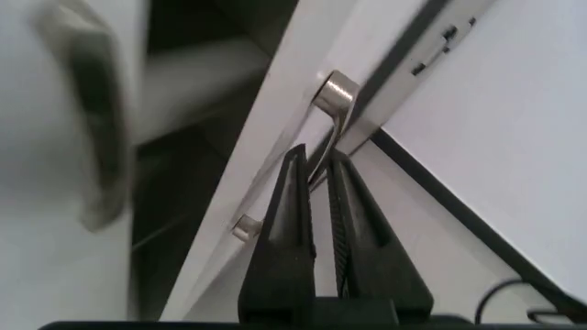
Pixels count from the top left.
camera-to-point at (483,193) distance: 832 millimetres
